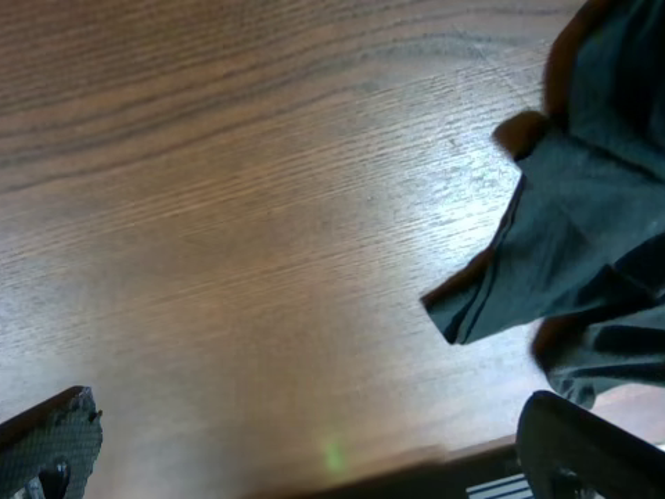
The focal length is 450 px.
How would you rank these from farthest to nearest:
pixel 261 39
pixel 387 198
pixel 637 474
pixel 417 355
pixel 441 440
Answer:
pixel 441 440 > pixel 417 355 > pixel 387 198 > pixel 261 39 > pixel 637 474

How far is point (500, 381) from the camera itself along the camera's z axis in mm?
308

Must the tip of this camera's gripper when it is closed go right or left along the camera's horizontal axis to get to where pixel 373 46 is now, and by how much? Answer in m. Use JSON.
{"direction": "right", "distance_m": 0.020}

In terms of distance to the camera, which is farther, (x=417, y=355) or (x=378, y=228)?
(x=417, y=355)

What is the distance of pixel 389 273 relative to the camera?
0.234m

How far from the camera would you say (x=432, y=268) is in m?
0.236

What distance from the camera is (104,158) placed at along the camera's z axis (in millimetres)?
172

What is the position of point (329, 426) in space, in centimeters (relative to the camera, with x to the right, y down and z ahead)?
(-0.3, 12.0, 30.6)

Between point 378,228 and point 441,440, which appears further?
point 441,440

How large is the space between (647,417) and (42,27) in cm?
46.6

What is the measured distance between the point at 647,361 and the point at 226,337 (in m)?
0.231

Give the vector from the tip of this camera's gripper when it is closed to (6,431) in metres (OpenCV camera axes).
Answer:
(-0.046, -0.006, -0.027)

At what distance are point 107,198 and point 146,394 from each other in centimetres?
13.0

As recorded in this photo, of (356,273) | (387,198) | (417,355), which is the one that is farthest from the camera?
(417,355)

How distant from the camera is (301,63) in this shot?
0.542 feet

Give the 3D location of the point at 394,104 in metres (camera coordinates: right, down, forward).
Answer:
(0.024, -0.058, 0.181)

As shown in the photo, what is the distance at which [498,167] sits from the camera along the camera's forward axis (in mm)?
207

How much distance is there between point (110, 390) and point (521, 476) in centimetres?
31.0

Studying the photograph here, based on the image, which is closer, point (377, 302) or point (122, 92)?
point (122, 92)

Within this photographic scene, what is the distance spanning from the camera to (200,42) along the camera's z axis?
0.508ft

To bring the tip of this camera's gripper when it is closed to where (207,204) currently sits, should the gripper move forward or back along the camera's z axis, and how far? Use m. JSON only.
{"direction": "forward", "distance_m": 0.097}

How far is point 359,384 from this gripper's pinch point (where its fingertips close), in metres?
0.198

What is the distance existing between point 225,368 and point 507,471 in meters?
0.248

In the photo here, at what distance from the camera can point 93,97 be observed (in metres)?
0.159

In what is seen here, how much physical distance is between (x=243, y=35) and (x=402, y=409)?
0.252 meters

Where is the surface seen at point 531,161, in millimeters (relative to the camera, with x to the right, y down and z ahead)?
(84, -37, 194)

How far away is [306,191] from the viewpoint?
0.197 m
